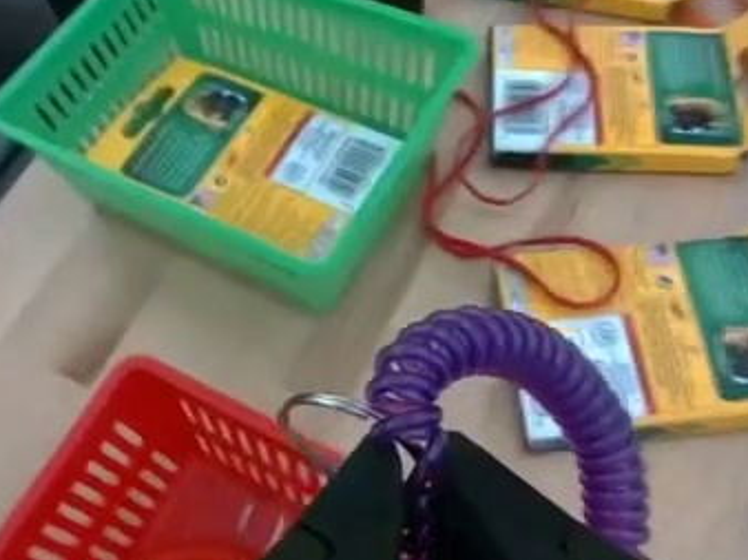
(1) To land on the yellow-orange crayon box at pixel [722, 346], should the green basket at pixel [191, 3] move up or down on screen?
1. down
2. up
Solution: 1. down
(2) With respect to the yellow-orange crayon box at pixel [722, 346], is the green basket at pixel [191, 3] on the right or the left as seen in the photo?
1. right
2. left
Solution: 2. left
